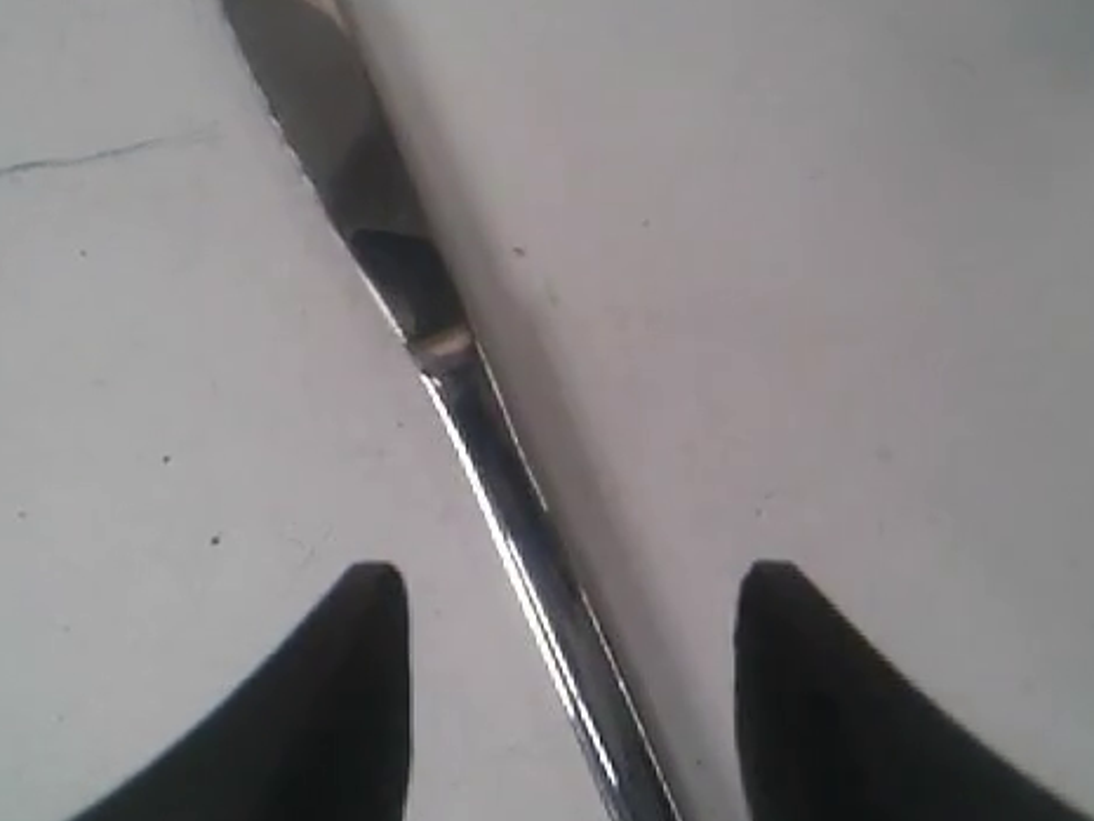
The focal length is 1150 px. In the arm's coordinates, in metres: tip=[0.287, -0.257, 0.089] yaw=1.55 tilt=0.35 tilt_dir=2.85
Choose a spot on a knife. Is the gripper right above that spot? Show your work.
Knife: at (401, 274)
Going straight down, the gripper lands at: (531, 530)
Gap right in the image ~ -0.021 m
Gap up in the image ~ 0.041 m
Image right, in the arm's axes = (cos(yaw), sin(yaw)) = (cos(1.55), sin(1.55)) = (0.021, 1.000)
Image up, in the arm's axes = (-sin(yaw), cos(yaw)) = (-1.000, 0.021)
Move = gap right * image right + gap up * image up = -0.021 * (0.021, 1.000) + 0.041 * (-1.000, 0.021) = (-0.041, -0.020) m
New position = tip + move = (0.287, -0.257) + (-0.041, -0.020) = (0.246, -0.277) m
Length of the move = sqrt((-0.041)**2 + (-0.020)**2) = 0.046 m
Lined up (within 0.02 m)? 0.046 >= 0.02, so no
